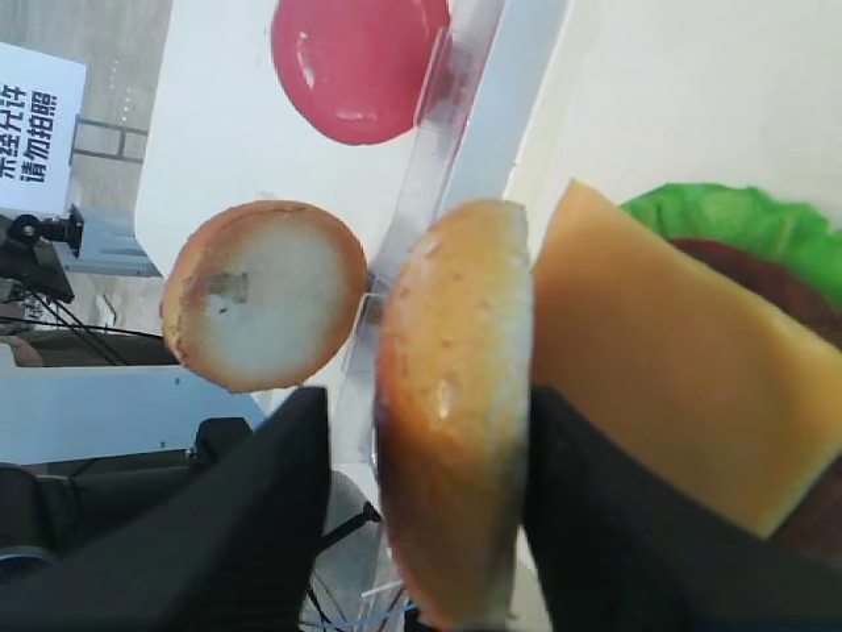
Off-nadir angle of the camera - 50 deg
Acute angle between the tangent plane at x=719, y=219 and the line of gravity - 84 deg
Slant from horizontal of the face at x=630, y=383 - 4 deg
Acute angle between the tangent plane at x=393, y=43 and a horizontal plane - 82 deg
